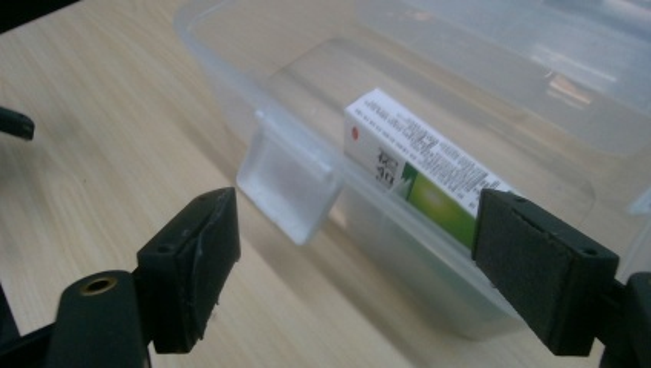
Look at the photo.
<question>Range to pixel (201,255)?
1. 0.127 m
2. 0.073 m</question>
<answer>2</answer>
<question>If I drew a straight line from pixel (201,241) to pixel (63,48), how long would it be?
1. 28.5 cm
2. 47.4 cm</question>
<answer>2</answer>
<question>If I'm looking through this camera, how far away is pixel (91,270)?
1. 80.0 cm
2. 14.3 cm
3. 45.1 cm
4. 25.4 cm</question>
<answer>4</answer>
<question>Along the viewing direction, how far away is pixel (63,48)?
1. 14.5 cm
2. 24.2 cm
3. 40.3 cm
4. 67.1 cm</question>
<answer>3</answer>
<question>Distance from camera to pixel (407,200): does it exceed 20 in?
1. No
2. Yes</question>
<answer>1</answer>
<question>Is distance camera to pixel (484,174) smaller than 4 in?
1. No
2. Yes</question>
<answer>1</answer>
